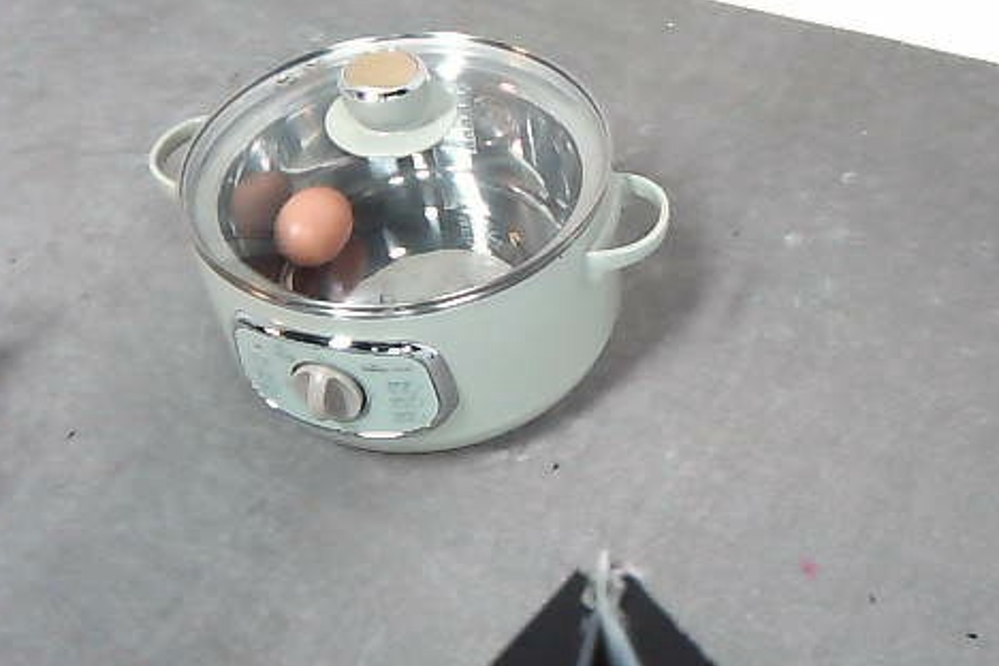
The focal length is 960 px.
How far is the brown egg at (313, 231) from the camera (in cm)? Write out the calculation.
True span ~ 4.6 cm
Opposite edges: (313, 188), (313, 265)
Span in pixels = 265 - 188 = 77 px
Depth = focal length * true span / span in pixels = 960 * 4.6 / 77 = 57.4 cm
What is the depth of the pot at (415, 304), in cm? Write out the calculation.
True span ~ 22.8 cm
Opposite edges: (223, 325), (609, 152)
Span in pixels = sqrt((609 - 223)**2 + (325 - 152)**2) = 423 px
Depth = focal length * true span / span in pixels = 960 * 22.8 / 423 = 51.7 cm
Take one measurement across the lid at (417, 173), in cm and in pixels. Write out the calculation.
True span ~ 23.5 cm
Opposite edges: (182, 191), (609, 159)
Span in pixels = sqrt((609 - 182)**2 + (191 - 159)**2) = 428 px
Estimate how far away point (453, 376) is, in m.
0.50
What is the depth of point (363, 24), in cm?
85.3
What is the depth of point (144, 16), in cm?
86.3
